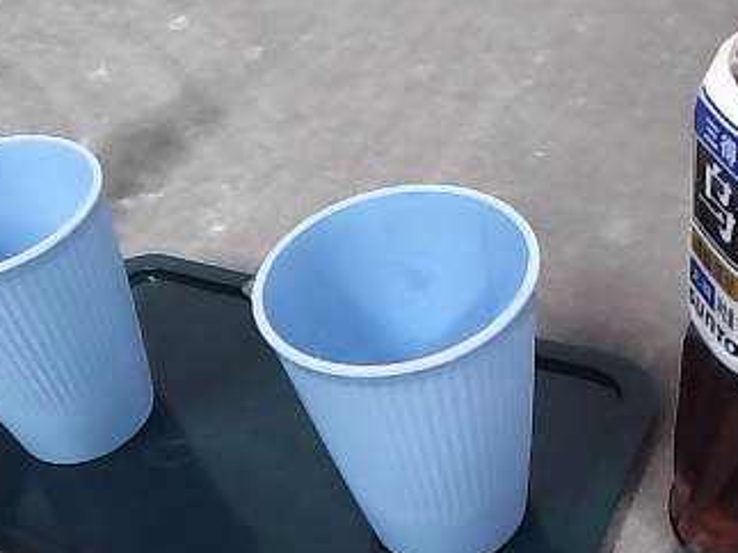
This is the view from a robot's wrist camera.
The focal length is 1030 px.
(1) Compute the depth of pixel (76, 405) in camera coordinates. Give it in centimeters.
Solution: about 38.1 centimeters
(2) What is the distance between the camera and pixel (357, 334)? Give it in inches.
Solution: about 13.7 inches
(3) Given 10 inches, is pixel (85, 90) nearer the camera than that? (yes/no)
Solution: no
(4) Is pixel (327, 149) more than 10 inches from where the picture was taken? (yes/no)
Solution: yes
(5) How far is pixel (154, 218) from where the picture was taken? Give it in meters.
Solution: about 0.530 meters
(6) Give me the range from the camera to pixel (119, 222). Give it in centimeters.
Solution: about 53.2 centimeters
